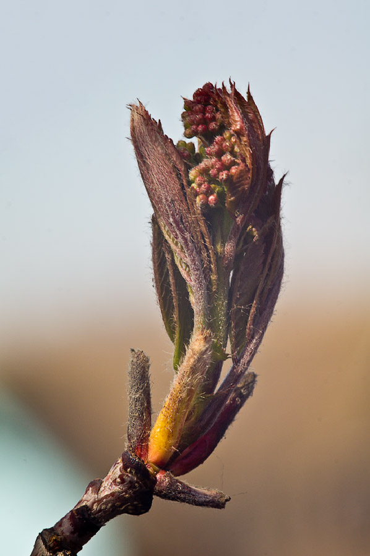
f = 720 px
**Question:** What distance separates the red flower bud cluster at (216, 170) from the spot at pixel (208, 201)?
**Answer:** The real-world distance between the red flower bud cluster at (216, 170) and the spot at pixel (208, 201) is approximately 0.3 cm.

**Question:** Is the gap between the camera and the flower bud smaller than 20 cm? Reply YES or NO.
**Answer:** YES.

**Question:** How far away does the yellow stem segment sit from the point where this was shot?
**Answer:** The image puts the yellow stem segment at a depth of 7.0 cm.

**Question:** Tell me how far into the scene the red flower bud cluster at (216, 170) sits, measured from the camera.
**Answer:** The red flower bud cluster at (216, 170) lies at roughly 7.2 cm from the camera.

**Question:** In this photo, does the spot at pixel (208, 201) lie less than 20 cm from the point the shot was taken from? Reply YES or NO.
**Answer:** YES.

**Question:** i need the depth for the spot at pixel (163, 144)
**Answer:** Relative to the camera, the spot at pixel (163, 144) sits at a depth of 7.4 cm.

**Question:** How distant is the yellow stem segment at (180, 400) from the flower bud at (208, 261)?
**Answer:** The real-world distance between the flower bud at (208, 261) and the yellow stem segment at (180, 400) is approximately 1.4 cm.

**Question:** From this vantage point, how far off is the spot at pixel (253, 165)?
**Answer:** The spot at pixel (253, 165) has a depth from the camera of 7.2 cm.

